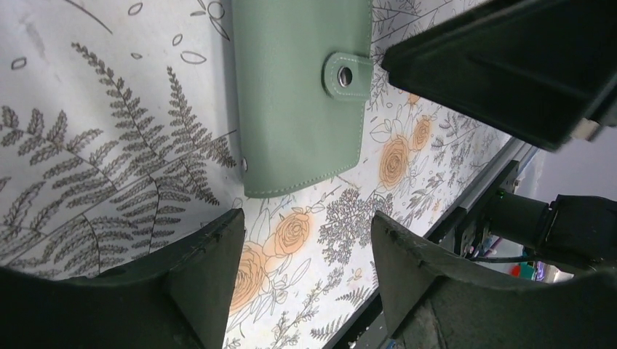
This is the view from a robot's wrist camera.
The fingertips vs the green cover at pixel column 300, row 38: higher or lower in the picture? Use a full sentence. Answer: The fingertips are lower in the picture.
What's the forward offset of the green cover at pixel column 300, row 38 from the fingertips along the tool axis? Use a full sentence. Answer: The along-axis distance from the fingertips to the green cover at pixel column 300, row 38 works out to 0.045 m.
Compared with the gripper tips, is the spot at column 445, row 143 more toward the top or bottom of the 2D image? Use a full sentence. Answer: The spot at column 445, row 143 is closer to the top edge than the gripper tips.
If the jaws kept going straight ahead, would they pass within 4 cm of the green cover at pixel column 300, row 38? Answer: No.
